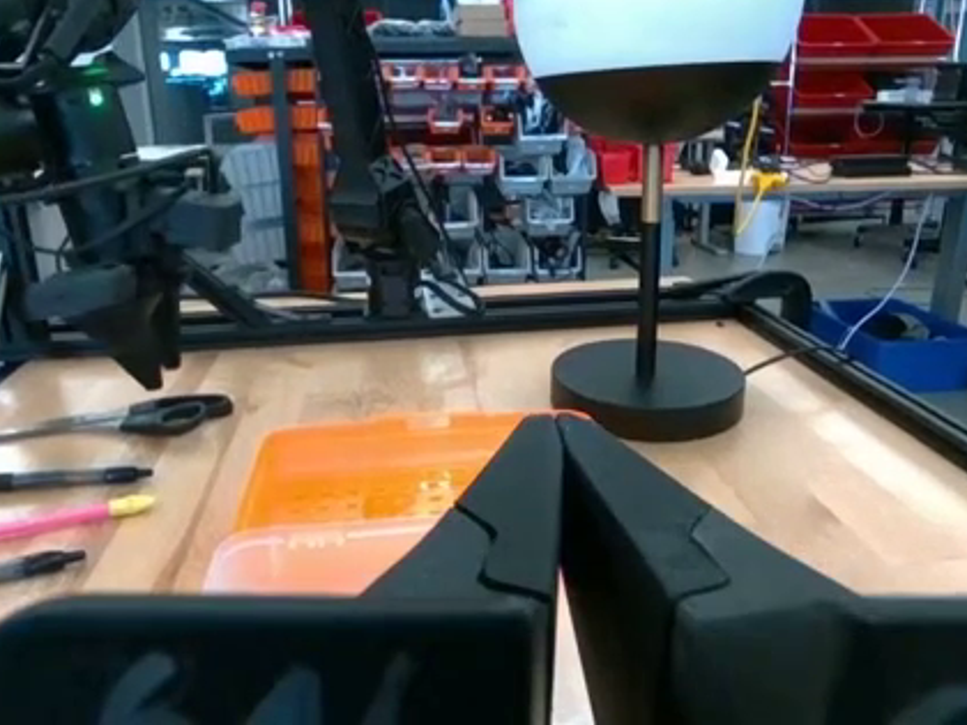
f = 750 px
- TCP lateral offset to the pink pencil at (120, 507): left by 22.5 cm
- the pink pencil at (120, 507) approach depth from the gripper tips: 27.8 cm
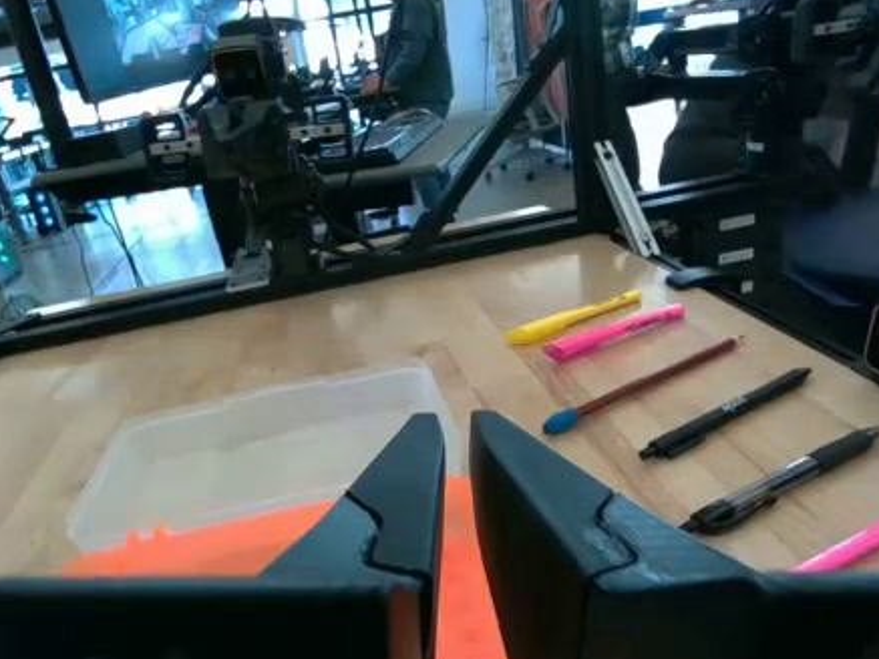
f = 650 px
- TCP lateral offset to the black pen at (690, 432): right by 16.6 cm
- the yellow pencil at (534, 332) approach depth from the gripper tips: 40.9 cm
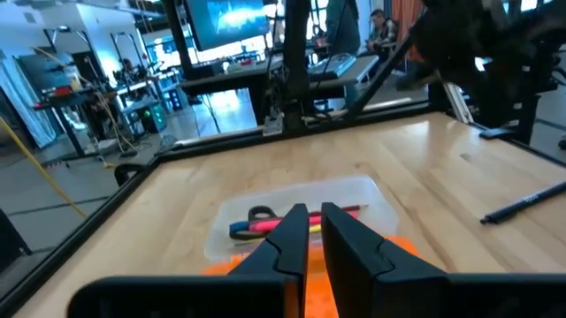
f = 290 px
- TCP lateral offset to the black pen at (496, 217): right by 23.2 cm
- the black pen at (496, 217) approach depth from the gripper tips: 18.8 cm
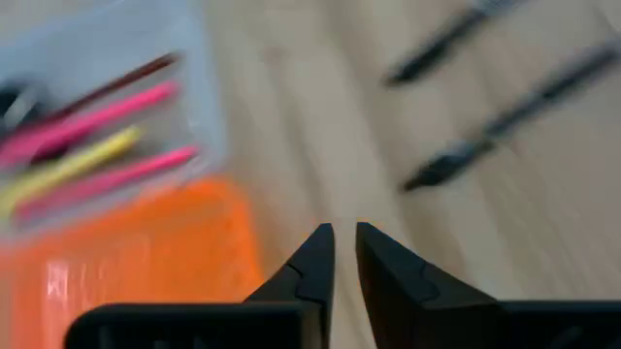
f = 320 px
- TCP lateral offset to the pink pen at (98, 184): left by 16.3 cm
- the pink pen at (98, 184) approach depth from the gripper tips: 10.9 cm
